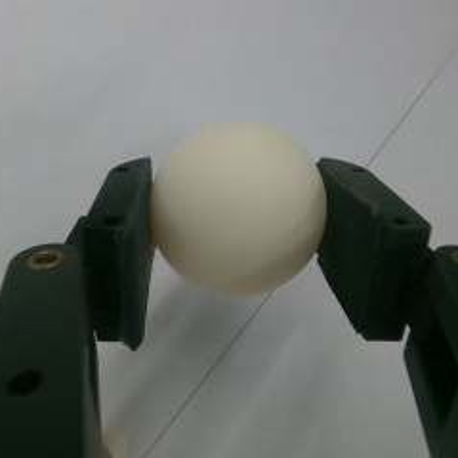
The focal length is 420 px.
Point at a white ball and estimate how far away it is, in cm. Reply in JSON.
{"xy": [237, 252], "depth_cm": 9.8}
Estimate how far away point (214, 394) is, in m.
0.13
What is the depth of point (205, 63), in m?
0.18
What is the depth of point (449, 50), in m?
0.21
